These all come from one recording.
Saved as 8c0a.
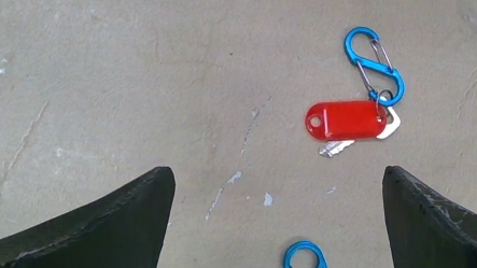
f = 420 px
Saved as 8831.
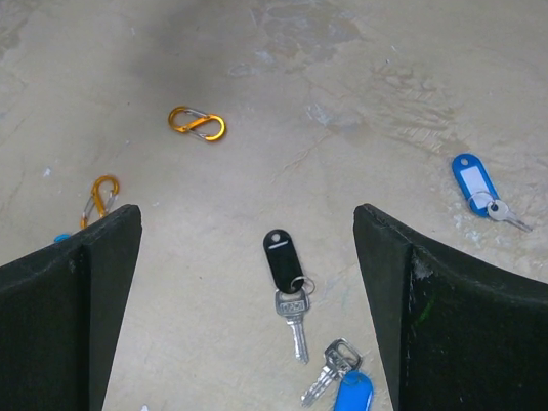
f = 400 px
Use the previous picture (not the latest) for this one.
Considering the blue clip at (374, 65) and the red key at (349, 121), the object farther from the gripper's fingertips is the blue clip.
